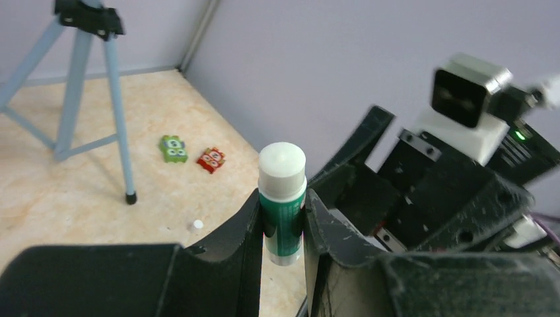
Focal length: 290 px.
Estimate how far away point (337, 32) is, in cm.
70.7
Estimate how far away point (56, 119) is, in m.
0.55
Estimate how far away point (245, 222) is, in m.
0.10
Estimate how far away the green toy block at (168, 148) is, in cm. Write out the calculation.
Real span ≈ 5.3 cm
Endpoints: (160, 148), (184, 148)
Span in the image = 184 - 160 = 24 px
Distance from the camera = focal length * real span / span in the image = 290 * 5.3 / 24 = 64.0 cm
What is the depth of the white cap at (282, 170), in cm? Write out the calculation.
Real span ≈ 2.3 cm
Endpoints: (282, 142), (282, 199)
Span in the image = 199 - 142 = 57 px
Distance from the camera = focal length * real span / span in the image = 290 * 2.3 / 57 = 11.7 cm
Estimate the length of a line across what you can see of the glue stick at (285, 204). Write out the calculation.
Real span ≈ 1.8 cm
Endpoints: (260, 204), (304, 204)
Span in the image = 304 - 260 = 44 px
